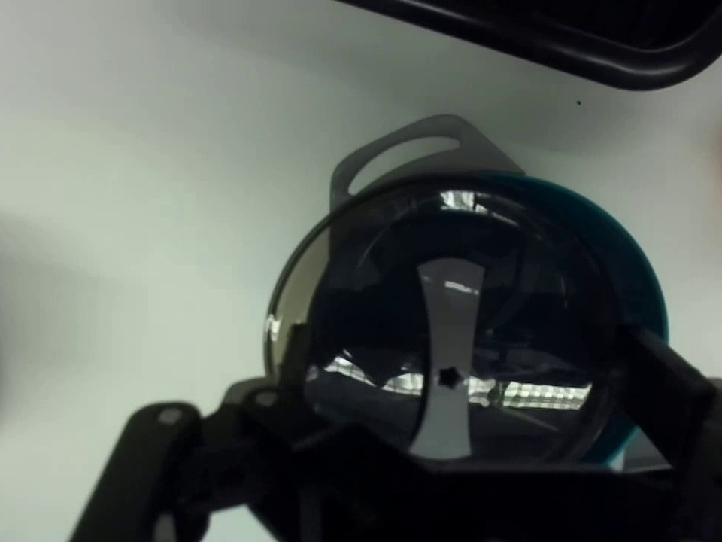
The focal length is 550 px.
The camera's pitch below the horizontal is 77 deg.
